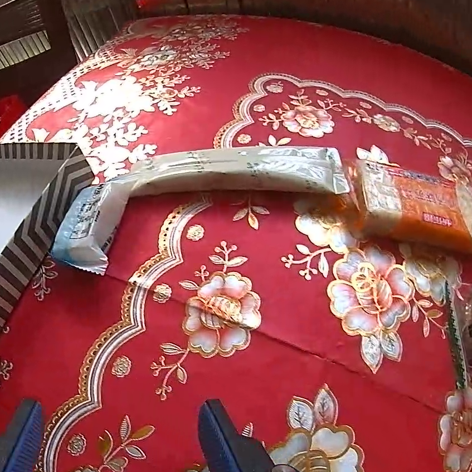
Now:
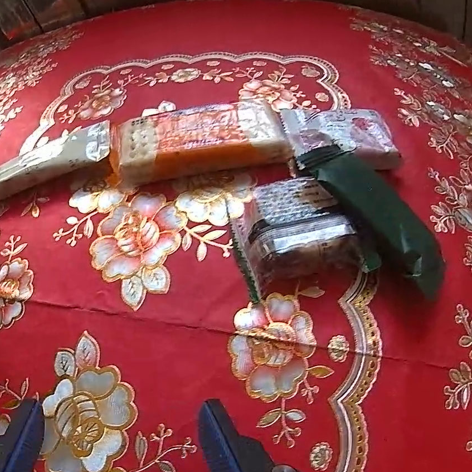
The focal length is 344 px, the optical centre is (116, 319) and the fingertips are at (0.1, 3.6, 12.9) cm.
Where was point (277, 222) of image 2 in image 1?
out of view
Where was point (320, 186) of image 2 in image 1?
out of view
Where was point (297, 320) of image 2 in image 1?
out of view
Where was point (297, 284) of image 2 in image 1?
out of view
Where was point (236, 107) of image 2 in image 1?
[454, 190]
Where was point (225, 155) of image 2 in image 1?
[450, 237]
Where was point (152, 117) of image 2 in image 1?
[384, 166]
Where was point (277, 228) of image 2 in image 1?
out of view
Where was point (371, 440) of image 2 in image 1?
out of view
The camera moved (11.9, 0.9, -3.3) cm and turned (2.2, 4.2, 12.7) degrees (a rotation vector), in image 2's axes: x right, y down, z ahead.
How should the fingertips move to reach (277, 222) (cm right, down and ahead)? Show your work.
Match in image 1: out of view, so can't triangulate
Depth ~ 14.9 cm
Right of the camera ~ 7.8 cm
Down from the camera ~ -4.7 cm
From the fingertips = (right, down, depth) - fingertips = (7.8, -4.7, 14.9) - (0.1, 3.6, 12.9) = (7.7, -8.3, 2.0) cm
If I closed now, would that point be between the fingertips? no
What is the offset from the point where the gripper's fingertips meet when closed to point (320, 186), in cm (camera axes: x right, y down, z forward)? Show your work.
Match in image 1: out of view, so can't triangulate
Depth ~ 14.6 cm
Right of the camera ~ 10.6 cm
Down from the camera ~ -6.9 cm
From the fingertips = (right, down, depth) - fingertips = (10.6, -6.9, 14.6) - (0.1, 3.6, 12.9) = (10.5, -10.5, 1.7) cm
If I closed now, would that point be between the fingertips? no
